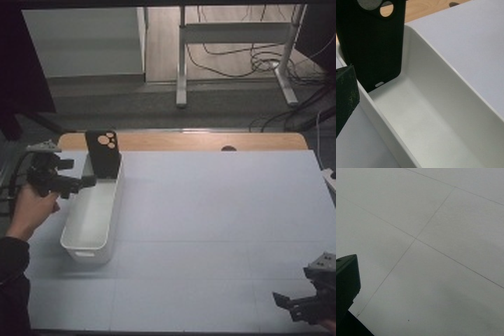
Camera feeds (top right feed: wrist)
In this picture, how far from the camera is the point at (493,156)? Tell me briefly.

Approximately 179 millimetres.

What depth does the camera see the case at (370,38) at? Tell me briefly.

Depth: 171 millimetres.

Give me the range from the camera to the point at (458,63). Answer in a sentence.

I'd say 308 millimetres.

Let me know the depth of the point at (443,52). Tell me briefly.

Close to 317 millimetres.

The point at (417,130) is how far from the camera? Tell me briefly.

About 216 millimetres.

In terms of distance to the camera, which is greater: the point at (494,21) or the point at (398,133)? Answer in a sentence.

The point at (494,21) is more distant.

